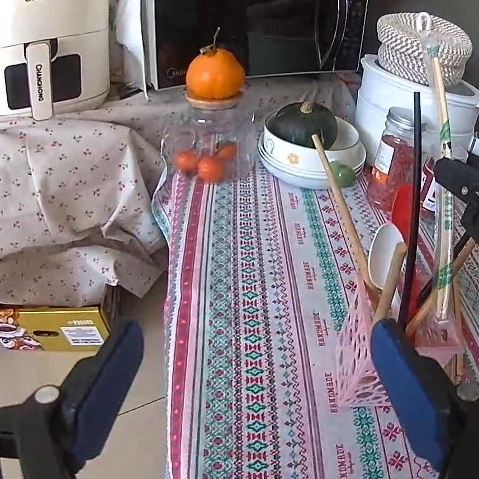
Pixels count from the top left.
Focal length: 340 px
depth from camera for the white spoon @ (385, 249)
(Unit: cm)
23.9 centimetres.
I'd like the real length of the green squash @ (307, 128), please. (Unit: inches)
4.0 inches.
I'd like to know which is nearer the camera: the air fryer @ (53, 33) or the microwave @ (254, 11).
The air fryer.
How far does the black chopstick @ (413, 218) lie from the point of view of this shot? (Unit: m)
0.235 metres.
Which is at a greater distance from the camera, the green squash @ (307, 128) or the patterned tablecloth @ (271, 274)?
The green squash.
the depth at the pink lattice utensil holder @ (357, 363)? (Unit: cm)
22.9 centimetres.
